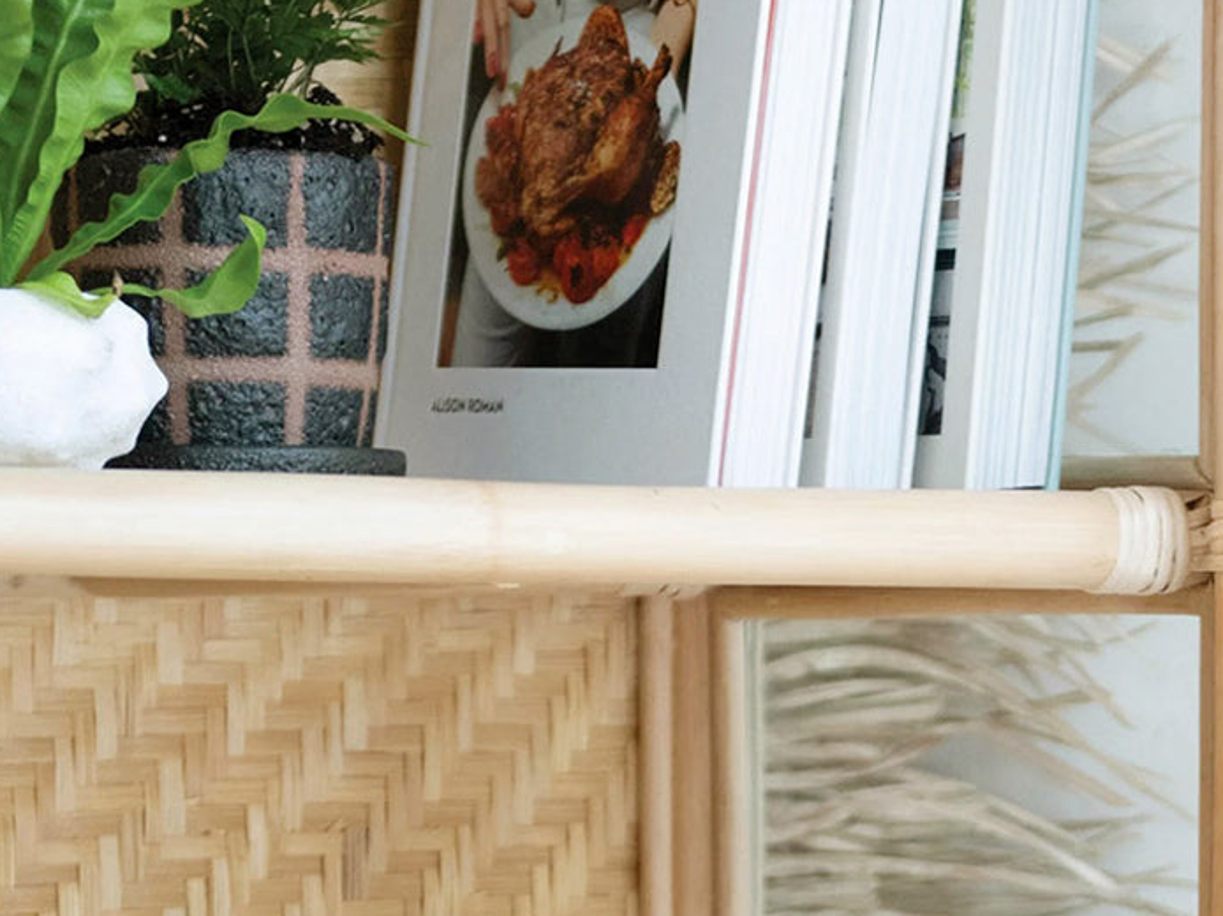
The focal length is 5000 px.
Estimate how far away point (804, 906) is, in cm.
195.4
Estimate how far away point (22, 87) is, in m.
1.61
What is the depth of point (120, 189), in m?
1.69
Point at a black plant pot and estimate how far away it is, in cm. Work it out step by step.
Position in the image: (282, 328)
Edges: (164, 148), (312, 469)
Apparent size = sqrt((312 - 164)**2 + (469 - 148)**2) = 353 px
Actual size ~ 11.8 cm
Distance = focal length * actual size / apparent size = 5000 * 11.8 / 353 = 167.1 cm
